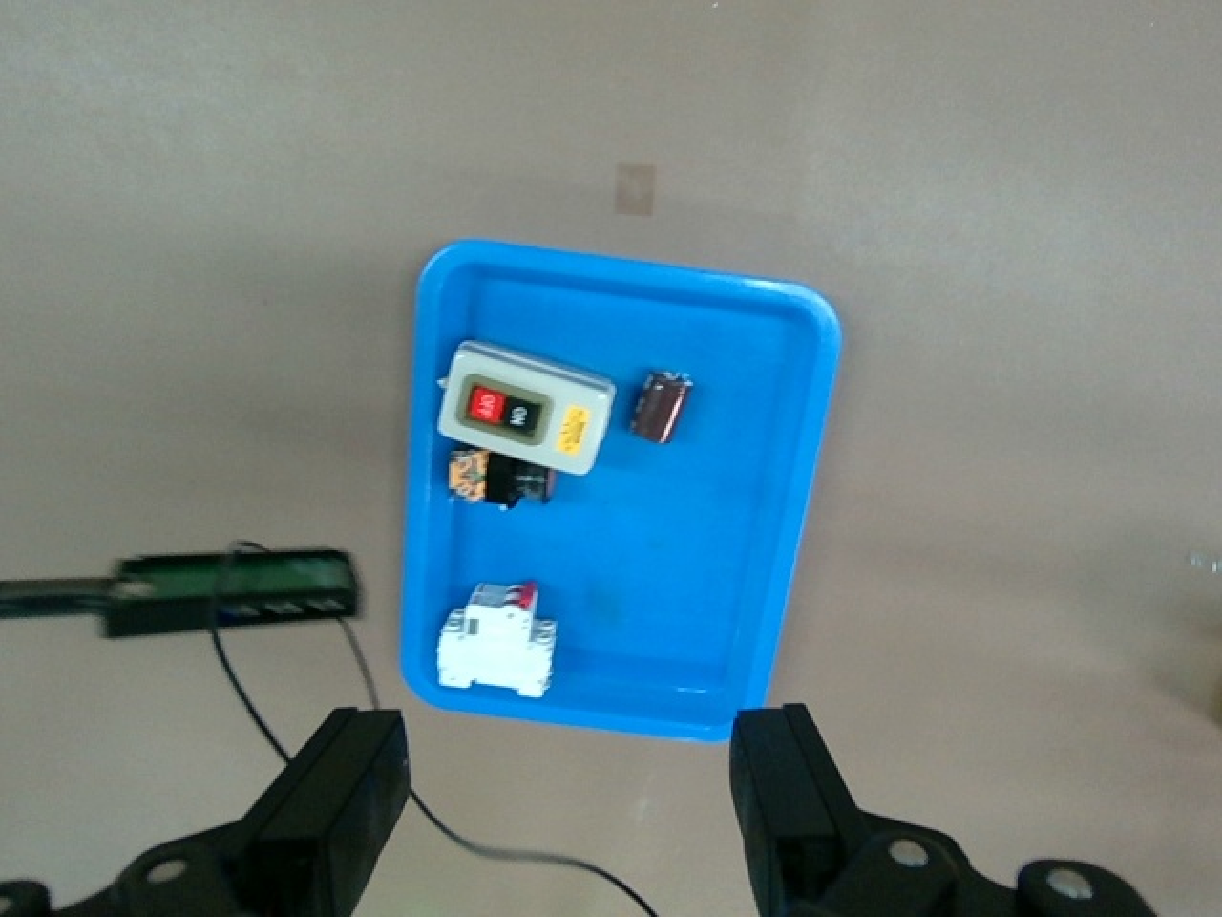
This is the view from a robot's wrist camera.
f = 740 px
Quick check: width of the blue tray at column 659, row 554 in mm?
261
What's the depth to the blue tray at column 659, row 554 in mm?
530
